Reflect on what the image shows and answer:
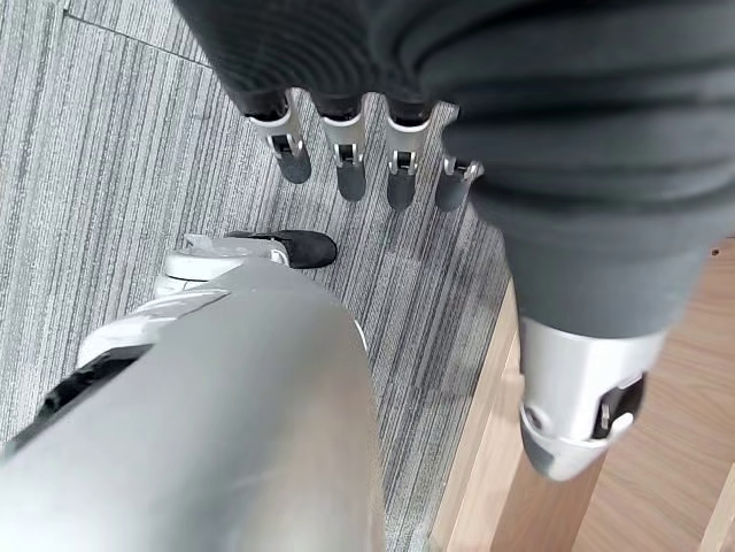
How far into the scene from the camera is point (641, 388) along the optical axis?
0.071 meters

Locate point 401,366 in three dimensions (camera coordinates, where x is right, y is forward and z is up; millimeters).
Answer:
(49, 682, -138)

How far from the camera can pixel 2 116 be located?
456 millimetres

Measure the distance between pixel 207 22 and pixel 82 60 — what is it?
585mm

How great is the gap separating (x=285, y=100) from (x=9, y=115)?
0.580m

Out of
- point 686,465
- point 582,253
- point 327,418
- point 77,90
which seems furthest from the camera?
point 686,465

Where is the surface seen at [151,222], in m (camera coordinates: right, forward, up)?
(-0.326, 0.525, 0.103)

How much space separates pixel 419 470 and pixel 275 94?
30.40 inches

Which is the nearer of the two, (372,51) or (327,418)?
(372,51)

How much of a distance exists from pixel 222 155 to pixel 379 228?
0.866ft

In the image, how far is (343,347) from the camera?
0.138 m

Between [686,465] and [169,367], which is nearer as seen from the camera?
[169,367]

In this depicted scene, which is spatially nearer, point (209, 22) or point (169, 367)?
point (209, 22)

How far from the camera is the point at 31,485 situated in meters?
0.067

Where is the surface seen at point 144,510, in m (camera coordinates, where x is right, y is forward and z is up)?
(-0.043, 0.067, -0.040)

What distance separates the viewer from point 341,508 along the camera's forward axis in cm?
8.7

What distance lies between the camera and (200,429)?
0.083m

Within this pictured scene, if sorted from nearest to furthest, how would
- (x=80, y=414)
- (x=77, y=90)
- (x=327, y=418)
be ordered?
(x=80, y=414) < (x=327, y=418) < (x=77, y=90)

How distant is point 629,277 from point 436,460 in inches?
30.76

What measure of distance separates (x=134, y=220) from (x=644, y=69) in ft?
2.008

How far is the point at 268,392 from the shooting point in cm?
9.8

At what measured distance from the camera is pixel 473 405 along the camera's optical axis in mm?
740

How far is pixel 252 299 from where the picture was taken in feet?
0.453
